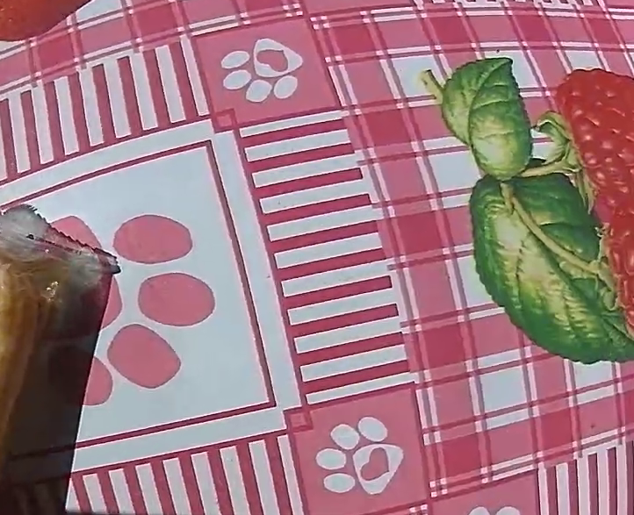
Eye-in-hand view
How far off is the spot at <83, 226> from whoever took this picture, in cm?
11.4 centimeters

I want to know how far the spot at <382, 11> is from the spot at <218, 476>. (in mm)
118 millimeters

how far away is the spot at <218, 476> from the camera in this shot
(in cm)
10.9 centimeters

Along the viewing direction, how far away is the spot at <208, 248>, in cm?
11.6 centimeters

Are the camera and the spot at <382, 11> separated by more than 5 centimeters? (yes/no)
yes

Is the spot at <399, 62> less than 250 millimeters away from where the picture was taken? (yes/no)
yes

